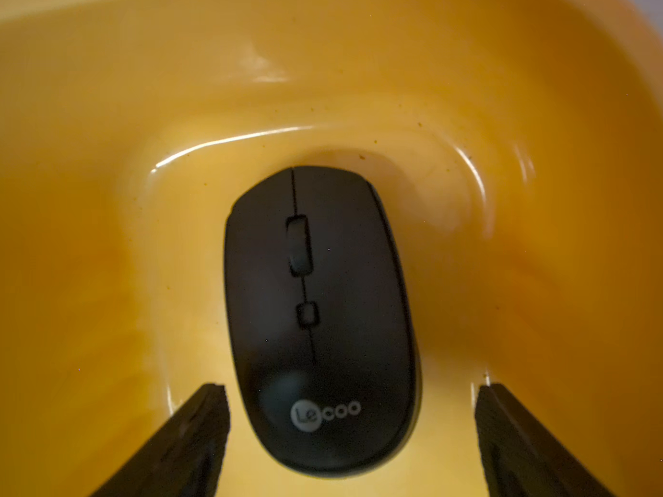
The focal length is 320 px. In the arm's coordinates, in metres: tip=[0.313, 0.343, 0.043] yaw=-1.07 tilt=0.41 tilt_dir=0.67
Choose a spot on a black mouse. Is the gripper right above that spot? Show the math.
Black mouse: pixel (317, 305)
Spot straight below the gripper: (360, 403)
Offset right in the picture ≈ -0.012 m
Offset up in the picture ≈ 0.027 m
Picture right, in the arm's axes = (cos(yaw), sin(yaw)) = (cos(-1.07), sin(-1.07)) = (0.480, -0.877)
Picture up, in the arm's axes = (-sin(yaw), cos(yaw)) = (0.877, 0.480)
Move = offset right * picture right + offset up * picture up = -0.012 * (0.480, -0.877) + 0.027 * (0.877, 0.480) = (0.018, 0.023) m
Target = tip + move = (0.313, 0.343) + (0.018, 0.023) = (0.331, 0.366) m
Distance to move = sqrt(0.018^2 + 0.023^2) = 0.029 m
Lined up (within 0.02 m)? 0.029 >= 0.02, so no
